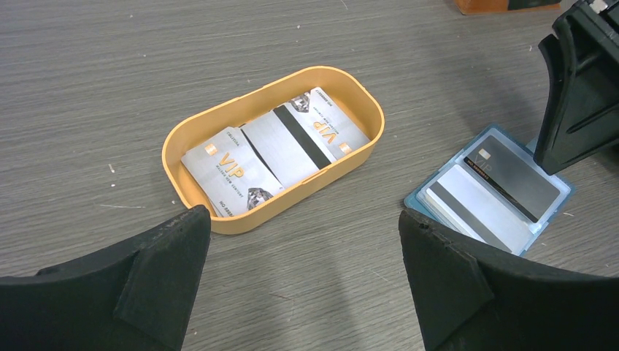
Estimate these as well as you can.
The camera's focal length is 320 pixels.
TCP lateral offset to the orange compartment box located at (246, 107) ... Left: 0.05 metres
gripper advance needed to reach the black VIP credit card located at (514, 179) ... 0.11 metres
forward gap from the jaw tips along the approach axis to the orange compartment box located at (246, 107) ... 0.15 metres
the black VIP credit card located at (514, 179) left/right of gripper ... Right
